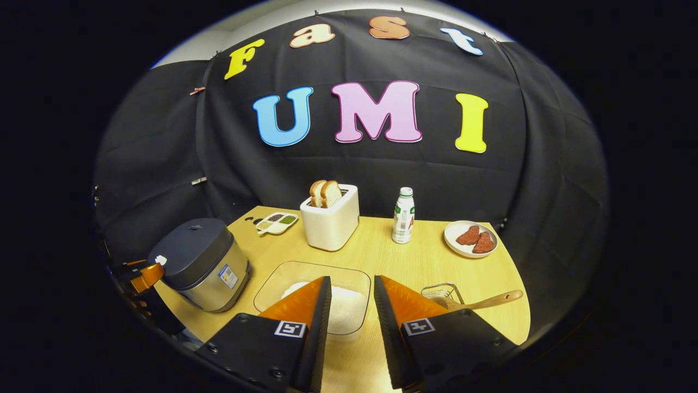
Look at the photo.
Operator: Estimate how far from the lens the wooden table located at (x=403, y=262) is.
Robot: 48.6 cm.
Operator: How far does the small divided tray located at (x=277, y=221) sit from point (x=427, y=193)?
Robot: 70.1 cm.
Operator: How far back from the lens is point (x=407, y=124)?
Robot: 67.0 cm.
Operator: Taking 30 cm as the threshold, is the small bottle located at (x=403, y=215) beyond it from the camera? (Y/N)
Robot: Y.
